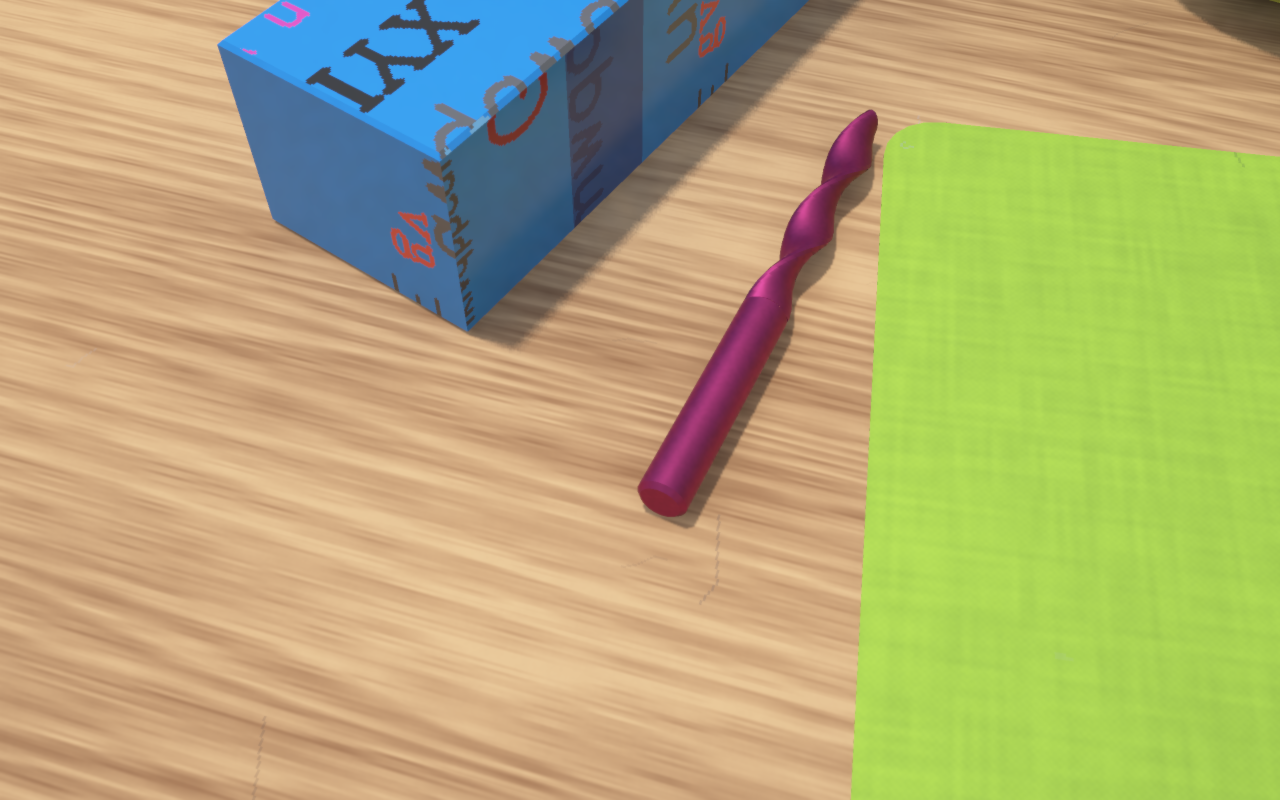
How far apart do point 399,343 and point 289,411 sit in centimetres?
2.2

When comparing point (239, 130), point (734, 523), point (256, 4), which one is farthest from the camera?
point (256, 4)

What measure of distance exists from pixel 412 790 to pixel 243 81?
11.6 cm

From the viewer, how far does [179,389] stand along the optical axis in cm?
21.3

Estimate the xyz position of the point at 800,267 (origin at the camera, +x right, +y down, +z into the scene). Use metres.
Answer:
(0.028, -0.023, 0.223)

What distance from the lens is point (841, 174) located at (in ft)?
0.766

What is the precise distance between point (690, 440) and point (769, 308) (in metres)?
0.031

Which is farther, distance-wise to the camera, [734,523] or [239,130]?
[239,130]

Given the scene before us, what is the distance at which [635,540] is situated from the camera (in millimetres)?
196

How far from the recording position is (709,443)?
199 millimetres

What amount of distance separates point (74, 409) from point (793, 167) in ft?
0.450

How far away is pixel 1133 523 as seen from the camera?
0.198 metres

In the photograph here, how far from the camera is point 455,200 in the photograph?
0.647 feet

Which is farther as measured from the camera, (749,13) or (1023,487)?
(749,13)

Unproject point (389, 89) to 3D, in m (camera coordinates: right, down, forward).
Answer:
(-0.039, -0.048, 0.197)

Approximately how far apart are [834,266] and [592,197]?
4.6 cm

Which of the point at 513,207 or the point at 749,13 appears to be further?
the point at 749,13

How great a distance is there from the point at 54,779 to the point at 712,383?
111 mm

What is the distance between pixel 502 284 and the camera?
223 mm

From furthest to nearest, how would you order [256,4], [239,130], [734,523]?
1. [256,4]
2. [239,130]
3. [734,523]

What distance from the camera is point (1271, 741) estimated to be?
17.7 cm

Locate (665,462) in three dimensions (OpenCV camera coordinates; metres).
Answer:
(0.004, 0.010, 0.195)

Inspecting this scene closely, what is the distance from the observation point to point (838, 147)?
24.1 cm
